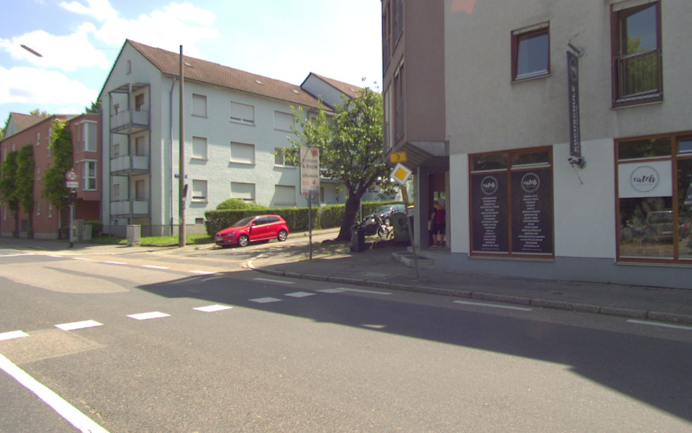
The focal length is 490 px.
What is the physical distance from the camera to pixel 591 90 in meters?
10.6

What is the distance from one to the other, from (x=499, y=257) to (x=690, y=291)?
409 cm

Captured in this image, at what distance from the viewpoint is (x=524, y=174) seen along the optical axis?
11.7 m

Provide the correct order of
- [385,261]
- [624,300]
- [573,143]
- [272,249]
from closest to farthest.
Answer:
[624,300], [573,143], [385,261], [272,249]

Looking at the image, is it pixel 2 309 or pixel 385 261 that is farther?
pixel 385 261

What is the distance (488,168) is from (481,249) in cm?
249

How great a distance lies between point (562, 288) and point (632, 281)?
5.42ft

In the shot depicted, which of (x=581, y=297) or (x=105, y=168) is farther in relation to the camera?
(x=105, y=168)

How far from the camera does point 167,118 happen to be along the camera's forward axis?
3144 centimetres

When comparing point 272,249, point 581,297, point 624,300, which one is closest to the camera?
point 624,300

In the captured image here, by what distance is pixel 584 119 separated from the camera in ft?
35.2

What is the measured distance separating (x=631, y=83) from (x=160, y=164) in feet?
89.4

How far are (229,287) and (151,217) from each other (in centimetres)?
2282

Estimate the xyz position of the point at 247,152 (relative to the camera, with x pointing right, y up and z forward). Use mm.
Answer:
(-7059, 4496, 35853)

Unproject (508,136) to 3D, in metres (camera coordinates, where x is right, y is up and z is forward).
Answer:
(3.97, 1.90, 11.92)

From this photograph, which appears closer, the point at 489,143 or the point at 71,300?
the point at 71,300

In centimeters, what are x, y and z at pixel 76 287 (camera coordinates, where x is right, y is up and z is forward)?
(-593, -153, 1121)

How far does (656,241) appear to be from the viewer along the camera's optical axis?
33.7 ft

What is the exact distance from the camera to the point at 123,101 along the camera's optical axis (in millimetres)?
34700

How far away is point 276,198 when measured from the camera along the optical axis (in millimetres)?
37694

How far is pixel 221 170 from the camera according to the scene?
112ft

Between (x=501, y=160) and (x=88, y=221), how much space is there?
1415 inches

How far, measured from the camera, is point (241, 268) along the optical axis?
15.8 metres
